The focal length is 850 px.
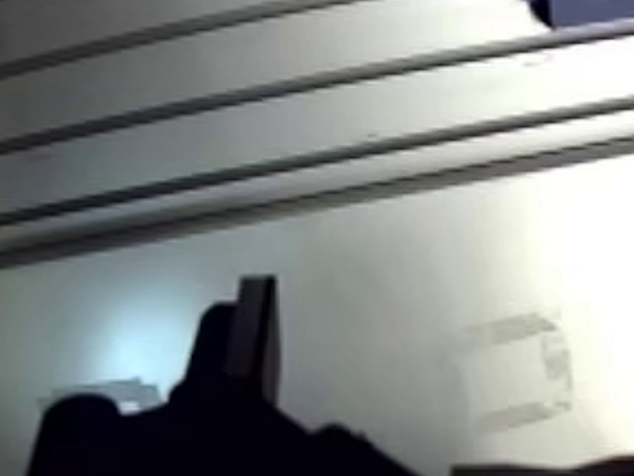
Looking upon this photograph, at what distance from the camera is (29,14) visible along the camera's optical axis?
49.4 centimetres

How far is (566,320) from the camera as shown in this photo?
58.4 cm

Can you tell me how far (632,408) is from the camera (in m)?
0.62

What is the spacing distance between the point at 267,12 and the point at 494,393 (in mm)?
318

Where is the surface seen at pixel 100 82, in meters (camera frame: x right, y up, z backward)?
(-0.137, 0.097, -0.515)

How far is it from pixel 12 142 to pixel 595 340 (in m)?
0.43

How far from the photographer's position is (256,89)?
523 millimetres

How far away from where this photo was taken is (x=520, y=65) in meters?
0.51

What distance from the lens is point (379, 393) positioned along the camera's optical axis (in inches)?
23.83

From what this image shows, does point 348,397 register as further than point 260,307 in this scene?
Yes

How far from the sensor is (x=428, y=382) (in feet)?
1.98

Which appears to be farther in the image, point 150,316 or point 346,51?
point 150,316

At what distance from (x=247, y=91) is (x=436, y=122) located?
12.1 cm

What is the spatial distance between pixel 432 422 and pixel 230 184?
0.770 ft

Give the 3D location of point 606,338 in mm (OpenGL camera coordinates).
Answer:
(211, -75, -592)

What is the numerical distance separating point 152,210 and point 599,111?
302 millimetres

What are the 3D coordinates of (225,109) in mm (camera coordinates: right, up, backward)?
(-57, 80, -524)

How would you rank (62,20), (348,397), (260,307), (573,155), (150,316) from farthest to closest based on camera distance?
(348,397)
(150,316)
(573,155)
(62,20)
(260,307)

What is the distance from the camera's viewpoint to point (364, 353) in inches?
23.26

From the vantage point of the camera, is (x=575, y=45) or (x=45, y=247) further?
(x=45, y=247)

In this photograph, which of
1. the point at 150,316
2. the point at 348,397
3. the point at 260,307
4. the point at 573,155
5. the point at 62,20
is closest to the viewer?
the point at 260,307

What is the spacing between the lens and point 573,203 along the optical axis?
54.6 cm

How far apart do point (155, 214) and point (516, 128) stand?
0.24 meters
